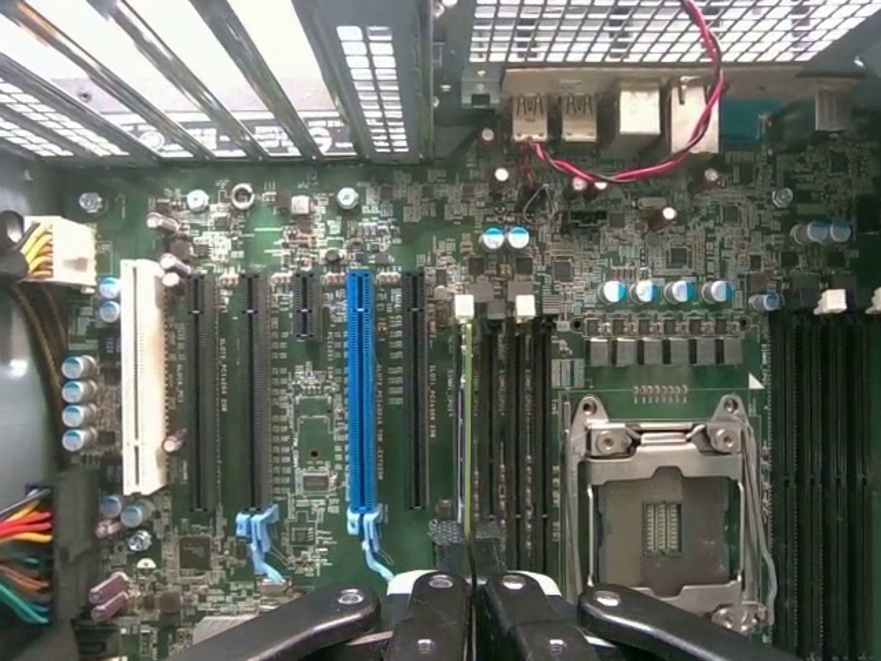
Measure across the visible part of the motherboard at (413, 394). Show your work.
Actual size: about 30.7 cm
Endpoints: (70, 396), (869, 393)
Size in pixels = sqrt((869 - 70)^2 + (396 - 393)^2) = 799 px
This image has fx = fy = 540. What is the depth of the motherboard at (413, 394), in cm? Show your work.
Depth = focal length * actual size / size in pixels = 540 * 30.7 / 799 = 20.7 cm
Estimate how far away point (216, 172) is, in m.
0.210
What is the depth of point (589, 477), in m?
0.204
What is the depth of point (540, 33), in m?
0.156
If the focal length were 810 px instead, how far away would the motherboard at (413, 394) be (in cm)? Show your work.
Depth = focal length * actual size / size in pixels = 810 * 30.7 / 799 = 31.1 cm
